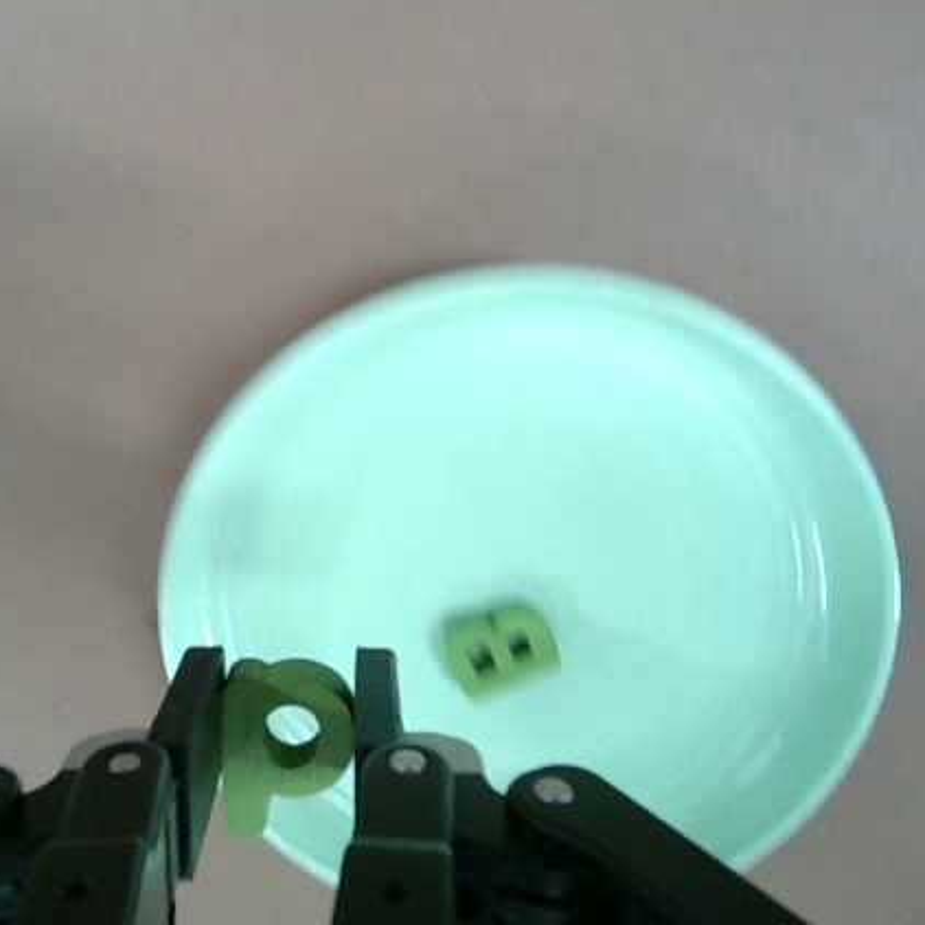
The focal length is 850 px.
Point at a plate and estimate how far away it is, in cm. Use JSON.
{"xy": [575, 441], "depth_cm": 23.8}
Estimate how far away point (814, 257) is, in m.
0.226
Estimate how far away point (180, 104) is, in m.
0.227
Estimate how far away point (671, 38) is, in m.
0.215
